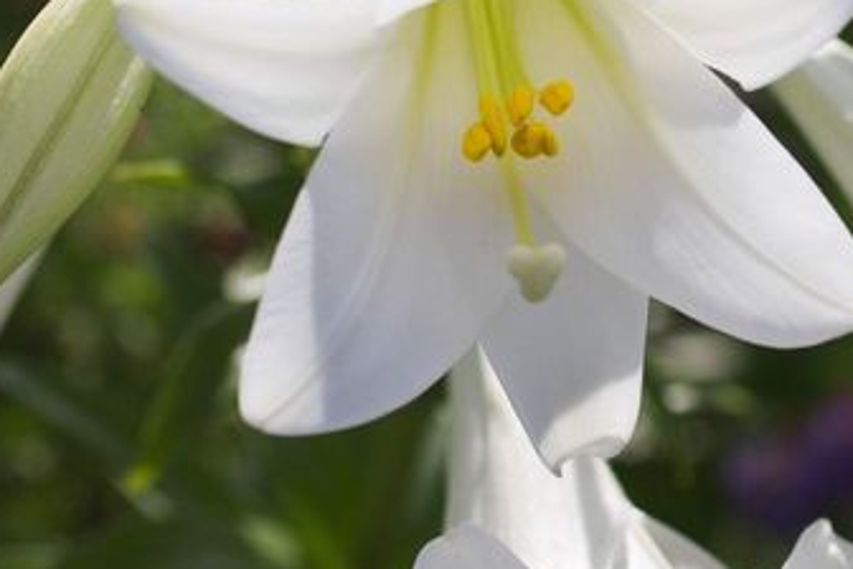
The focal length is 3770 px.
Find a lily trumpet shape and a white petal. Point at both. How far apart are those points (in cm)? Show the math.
Lily trumpet shape: at (521, 143), depth ≈ 59.3 cm
White petal: at (382, 250), depth ≈ 57.3 cm
Offset in the image plane ≈ 2.5 cm
Depth offset = 59.3 - 57.3 = 2.0 cm
Total distance = sqrt(offset in the image plane^2 + depth offset^2) = sqrt(2.5^2 + 2.0^2) = 3.2 cm
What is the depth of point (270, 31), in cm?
54.6
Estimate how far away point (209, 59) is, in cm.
53.9
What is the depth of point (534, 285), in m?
0.57
